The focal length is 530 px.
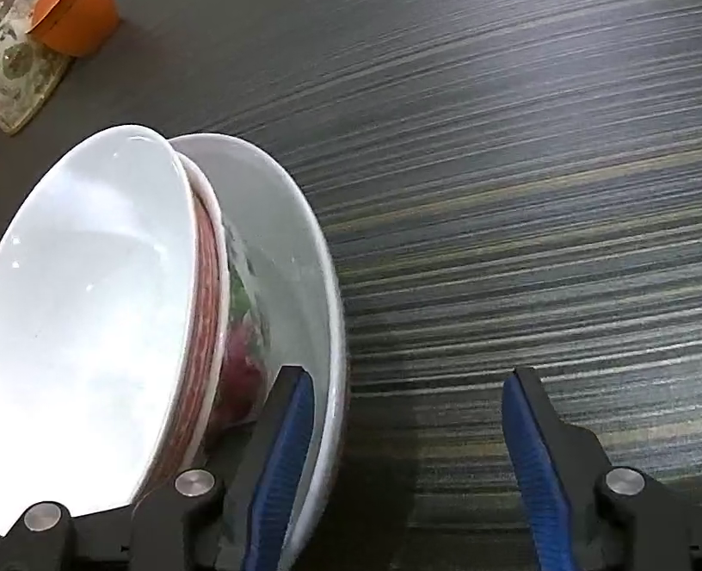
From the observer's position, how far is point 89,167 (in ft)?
0.540

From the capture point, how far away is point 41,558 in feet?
0.203

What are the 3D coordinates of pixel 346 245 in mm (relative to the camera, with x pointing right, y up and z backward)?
(-2, 14, -182)

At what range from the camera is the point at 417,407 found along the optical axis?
14.7 centimetres

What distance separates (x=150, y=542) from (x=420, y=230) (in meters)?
0.128

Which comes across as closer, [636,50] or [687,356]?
[687,356]

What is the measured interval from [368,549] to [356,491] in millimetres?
18

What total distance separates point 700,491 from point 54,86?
55.0 cm

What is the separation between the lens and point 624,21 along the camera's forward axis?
0.162 m

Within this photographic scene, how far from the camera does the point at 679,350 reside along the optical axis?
11.7 centimetres

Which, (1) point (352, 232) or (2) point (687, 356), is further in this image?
(1) point (352, 232)

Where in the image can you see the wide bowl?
(303,263)

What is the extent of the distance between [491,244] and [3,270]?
0.580 feet

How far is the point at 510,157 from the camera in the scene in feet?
0.540

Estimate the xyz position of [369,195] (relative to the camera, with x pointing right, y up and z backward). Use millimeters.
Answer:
(6, 32, -186)

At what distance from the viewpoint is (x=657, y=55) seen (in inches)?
5.91

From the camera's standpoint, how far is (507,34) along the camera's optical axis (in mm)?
188
